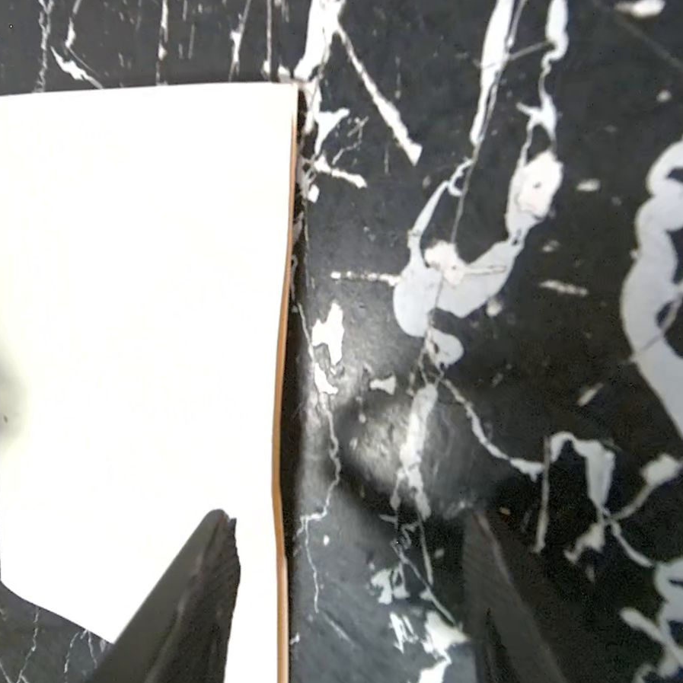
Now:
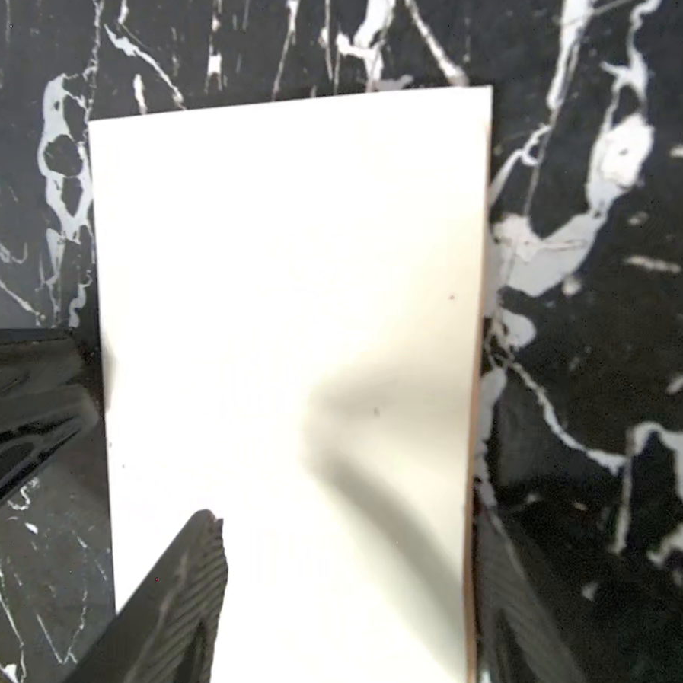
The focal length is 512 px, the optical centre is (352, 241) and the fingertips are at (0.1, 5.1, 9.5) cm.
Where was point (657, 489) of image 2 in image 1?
[571, 493]
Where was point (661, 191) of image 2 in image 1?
[569, 222]
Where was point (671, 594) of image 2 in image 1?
[584, 588]
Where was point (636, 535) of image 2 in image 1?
[554, 536]
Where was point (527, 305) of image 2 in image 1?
[455, 325]
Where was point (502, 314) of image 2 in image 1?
[433, 333]
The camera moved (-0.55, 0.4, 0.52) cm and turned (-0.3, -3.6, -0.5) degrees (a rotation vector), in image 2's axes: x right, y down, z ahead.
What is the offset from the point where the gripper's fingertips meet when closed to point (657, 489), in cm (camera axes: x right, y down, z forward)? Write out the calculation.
Same point in image 1: (571, 493)
Lens distortion: small
With the camera's turn undone = (571, 493) rotated by (0.3, 3.6, 0.5) degrees = (607, 499)
Parallax in x = 607 - 657 = -50 px
Pixels from centre = 607 - 352 = 255 px
Depth = (focal length * move right - pixels from centre * move ahead) / parallax = (512 * (-0.55) - 255 * 0.52) / (-50) = (-281.6 - 132.6) / (-50) = -414.2 / (-50) = 8.3 cm
Right of the camera: about 5.0 cm
Down from the camera: about 3.8 cm
From the fingertips = (right, down, depth) - fingertips = (5.0, 3.8, 8.3) - (0.1, 5.1, 9.5) = (4.9, -1.3, -1.2) cm
Would the fingertips close on that exact spot? maybe
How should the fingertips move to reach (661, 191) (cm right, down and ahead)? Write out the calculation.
Same point in image 1: (569, 222)
Lens distortion: small
With the camera's turn undone = (569, 222) rotated by (0.3, 3.6, 0.5) degrees = (608, 221)
Parallax in x = 608 - 661 = -53 px
Pixels from centre = 608 - 352 = 256 px
Depth = (focal length * move right - pixels from centre * move ahead) / parallax = (512 * (-0.55) - 256 * 0.52) / (-53) = (-281.6 - 133.12) / (-53) = -414.72 / (-53) = 7.8 cm
Right of the camera = (x - centre x) * depth / focal length = (661 - 352) * 7.8 / 512 = 4.7 cm
Down from the camera = (y - centre y) * depth / focal length = (191 - 241) * 7.8 / 512 = -0.8 cm
From the fingertips = (right, down, depth) - fingertips = (4.7, -0.8, 7.8) - (0.1, 5.1, 9.5) = (4.6, -5.9, -1.7) cm
Would the fingertips close on that exact spot? no
